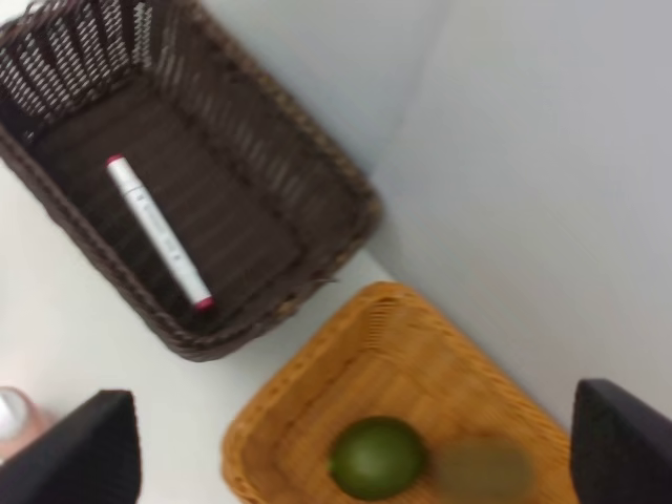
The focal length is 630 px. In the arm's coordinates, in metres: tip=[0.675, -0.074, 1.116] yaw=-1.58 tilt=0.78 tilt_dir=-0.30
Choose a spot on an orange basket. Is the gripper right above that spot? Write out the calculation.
Orange basket: pixel (389, 356)
Where the gripper would land: (201, 472)
Offset right in the image ≈ 0.154 m
Offset up in the image ≈ 0.093 m
Image right, in the arm's axes = (cos(yaw), sin(yaw)) = (cos(-1.58), sin(-1.58)) = (-0.009, -1.000)
Image up, in the arm's axes = (-sin(yaw), cos(yaw)) = (1.000, -0.009)
Move = offset right × image right + offset up × image up = 0.154 × (-0.009, -1.000) + 0.093 × (1.000, -0.009) = (0.092, -0.155) m
Goal = tip + move = (0.675, -0.074) + (0.092, -0.155) = (0.767, -0.229) m
Distance to move = √(0.092² + (-0.155)²) = 0.180 m
Lined up (within 0.02 m)? 0.180 ≥ 0.02, so no
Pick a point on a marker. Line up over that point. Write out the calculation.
Marker: pixel (137, 194)
Where the gripper would land: (201, 472)
Offset right in the image ≈ -0.066 m
Offset up in the image ≈ 0.213 m
Image right, in the arm's axes = (cos(yaw), sin(yaw)) = (cos(-1.58), sin(-1.58)) = (-0.009, -1.000)
Image up, in the arm's axes = (-sin(yaw), cos(yaw)) = (1.000, -0.009)
Move = offset right × image right + offset up × image up = -0.066 × (-0.009, -1.000) + 0.213 × (1.000, -0.009) = (0.214, 0.064) m
Goal = tip + move = (0.675, -0.074) + (0.214, 0.064) = (0.889, -0.010) m
Distance to move = √(0.214² + 0.064²) = 0.223 m
Lined up before moving (within 0.02 m)? 0.223 ≥ 0.02, so no
